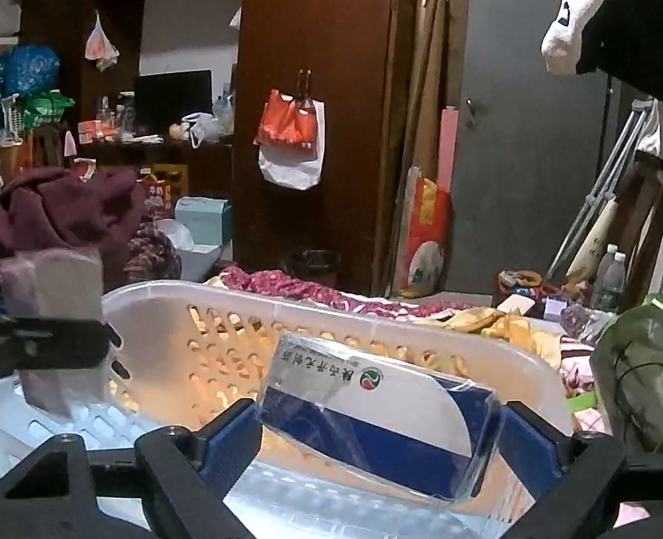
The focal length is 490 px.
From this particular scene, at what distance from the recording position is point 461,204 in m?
2.535

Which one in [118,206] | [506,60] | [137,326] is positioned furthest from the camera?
[506,60]

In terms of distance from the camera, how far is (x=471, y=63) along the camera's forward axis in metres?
2.294

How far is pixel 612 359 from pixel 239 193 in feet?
6.920

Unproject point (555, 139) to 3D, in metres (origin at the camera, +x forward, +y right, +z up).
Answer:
(2.285, 1.140, 0.688)

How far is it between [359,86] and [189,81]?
3.825ft

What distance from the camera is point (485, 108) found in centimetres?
234.9

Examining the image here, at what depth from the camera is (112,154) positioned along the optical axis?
276.9cm

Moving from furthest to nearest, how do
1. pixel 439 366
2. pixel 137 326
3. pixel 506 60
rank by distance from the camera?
pixel 506 60 > pixel 137 326 > pixel 439 366

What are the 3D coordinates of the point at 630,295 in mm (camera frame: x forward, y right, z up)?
(1258, 881, -71)

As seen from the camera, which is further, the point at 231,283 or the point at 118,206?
the point at 231,283

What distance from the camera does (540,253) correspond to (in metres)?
2.457

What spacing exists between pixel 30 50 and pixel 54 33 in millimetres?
298

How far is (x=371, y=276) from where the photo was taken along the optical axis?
2.458 metres

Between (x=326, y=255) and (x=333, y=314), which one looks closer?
(x=333, y=314)

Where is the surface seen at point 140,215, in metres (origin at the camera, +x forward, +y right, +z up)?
(1.113, -0.460, 0.131)

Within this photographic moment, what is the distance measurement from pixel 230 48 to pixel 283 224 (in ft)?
4.109

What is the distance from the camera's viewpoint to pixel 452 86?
2425mm

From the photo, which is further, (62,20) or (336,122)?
(62,20)

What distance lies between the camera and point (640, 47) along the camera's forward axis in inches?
32.59

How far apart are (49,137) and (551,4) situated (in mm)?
2956

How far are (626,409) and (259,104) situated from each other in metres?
2.156

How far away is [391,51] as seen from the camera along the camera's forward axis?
2134mm
